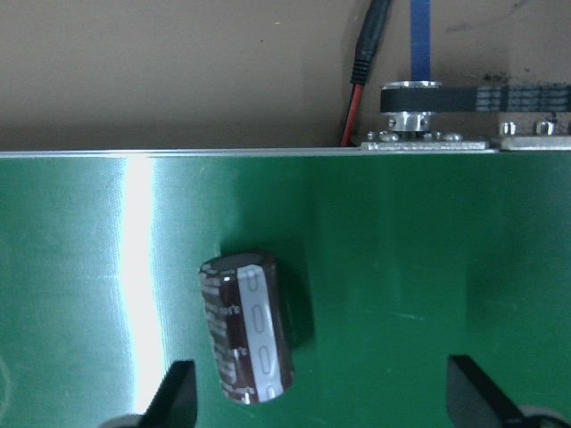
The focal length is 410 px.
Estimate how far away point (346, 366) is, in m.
0.178
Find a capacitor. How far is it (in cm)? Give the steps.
Location: (238, 283)
Opposite edges: (235, 254), (259, 402)
Apparent size = sqrt((259 - 235)^2 + (402 - 254)^2) = 150 px
Real size: about 5.8 cm
Depth = focal length * real size / apparent size = 410 * 5.8 / 150 = 15.9 cm
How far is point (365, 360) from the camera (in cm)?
17.7
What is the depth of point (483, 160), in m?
0.157
